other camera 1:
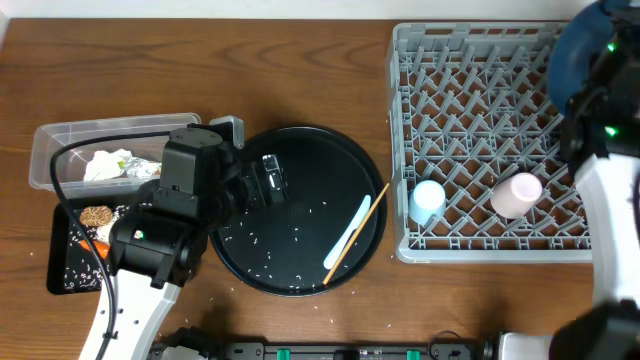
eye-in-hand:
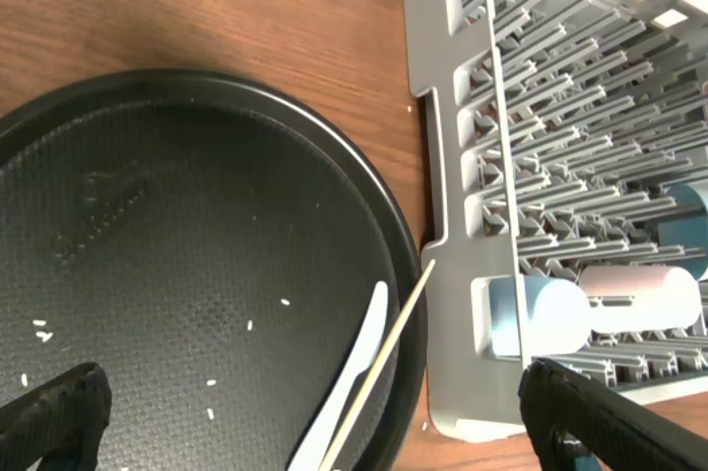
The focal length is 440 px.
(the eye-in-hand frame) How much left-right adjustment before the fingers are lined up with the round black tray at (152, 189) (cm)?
left 11.6 centimeters

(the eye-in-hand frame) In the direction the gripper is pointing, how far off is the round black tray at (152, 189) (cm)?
around 22.0 centimeters

